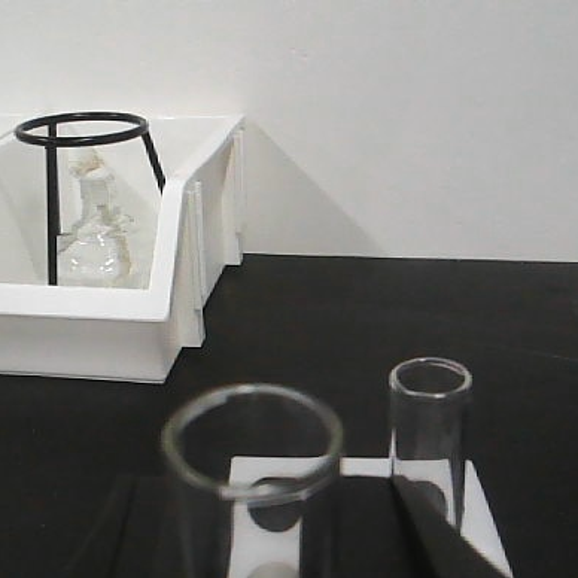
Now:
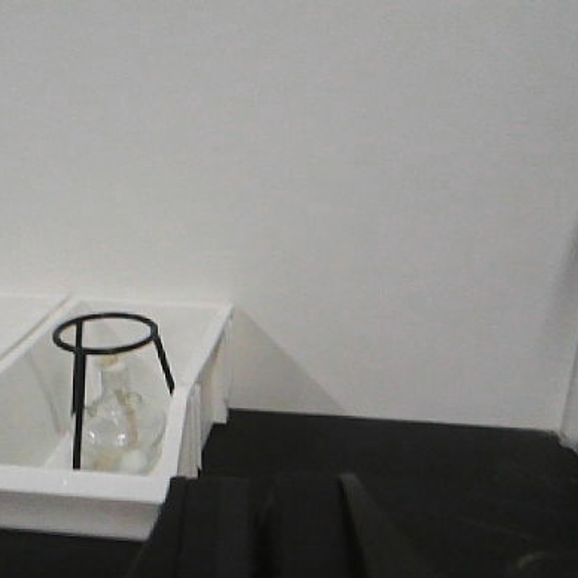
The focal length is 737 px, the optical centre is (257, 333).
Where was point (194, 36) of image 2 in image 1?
out of view
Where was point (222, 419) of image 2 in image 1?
[235, 260]
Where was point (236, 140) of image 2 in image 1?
out of view
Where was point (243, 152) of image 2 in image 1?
out of view
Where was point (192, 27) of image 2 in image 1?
out of view
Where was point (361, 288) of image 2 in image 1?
[404, 86]
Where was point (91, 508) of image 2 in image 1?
[69, 337]
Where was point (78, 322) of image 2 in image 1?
[50, 122]
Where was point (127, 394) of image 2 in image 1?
[114, 212]
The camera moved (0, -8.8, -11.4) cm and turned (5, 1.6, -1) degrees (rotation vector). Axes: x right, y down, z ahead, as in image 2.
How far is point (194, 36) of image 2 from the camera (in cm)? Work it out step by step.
Match in image 1: out of view, so can't triangulate
Depth ≈ 60.3 cm
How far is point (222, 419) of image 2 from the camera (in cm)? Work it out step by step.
Match in image 1: (235, 260)
Lens distortion: small
Corrected for the turn = (235, 260) rotated by (-5, -1.6, 1) degrees = (215, 324)
Parallax in y = 324 - 419 = -95 px
Pixels from centre = 324 - 333 = -9 px
Depth = (focal length × move down - pixels from centre × move ahead) / parallax = (737 × (-8.8) - (-9) × (-11.4)) / (-95) = (-6485.6 - 102.6) / (-95) = -6588.2 / (-95) = 69.3 cm
